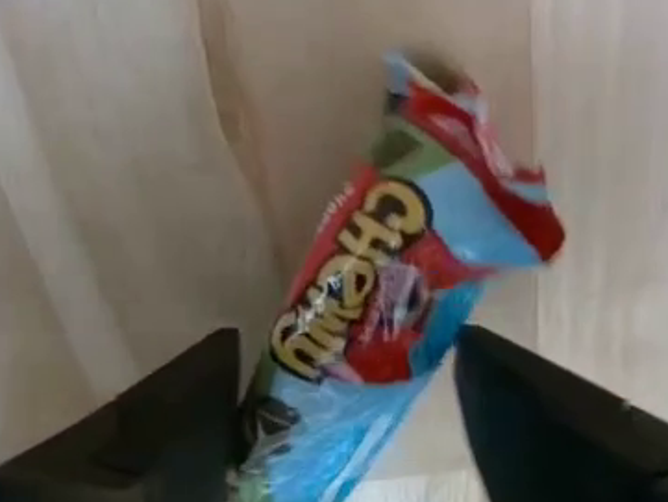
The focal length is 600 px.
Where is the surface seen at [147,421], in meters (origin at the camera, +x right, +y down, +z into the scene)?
(-0.022, 0.020, 0.069)

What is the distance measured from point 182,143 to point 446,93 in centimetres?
4.7

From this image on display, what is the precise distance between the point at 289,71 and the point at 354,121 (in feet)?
0.05

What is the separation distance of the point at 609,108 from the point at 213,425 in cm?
8.6

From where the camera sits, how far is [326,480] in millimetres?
99

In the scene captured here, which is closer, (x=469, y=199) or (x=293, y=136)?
(x=469, y=199)

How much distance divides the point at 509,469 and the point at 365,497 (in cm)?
7.1

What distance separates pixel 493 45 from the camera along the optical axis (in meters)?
0.10

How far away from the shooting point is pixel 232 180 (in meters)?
0.11

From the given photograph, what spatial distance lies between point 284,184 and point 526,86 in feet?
0.15

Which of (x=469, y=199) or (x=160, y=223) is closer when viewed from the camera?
(x=469, y=199)

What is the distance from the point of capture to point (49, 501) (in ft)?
0.14

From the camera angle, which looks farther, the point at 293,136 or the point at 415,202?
the point at 293,136

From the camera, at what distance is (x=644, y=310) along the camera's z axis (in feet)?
0.42

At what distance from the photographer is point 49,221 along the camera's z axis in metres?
0.11

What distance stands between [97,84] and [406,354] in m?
0.07

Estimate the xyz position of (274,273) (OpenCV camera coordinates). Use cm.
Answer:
(-1.2, 0.4, 12.0)

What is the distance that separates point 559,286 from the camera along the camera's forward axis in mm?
124

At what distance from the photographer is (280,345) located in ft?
0.30

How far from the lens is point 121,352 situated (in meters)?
0.13

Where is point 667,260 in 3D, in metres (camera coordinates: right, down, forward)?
(0.065, 0.002, 0.123)

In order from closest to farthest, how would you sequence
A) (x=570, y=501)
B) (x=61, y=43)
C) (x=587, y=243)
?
(x=570, y=501)
(x=61, y=43)
(x=587, y=243)

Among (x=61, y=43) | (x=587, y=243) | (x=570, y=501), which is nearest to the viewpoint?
(x=570, y=501)
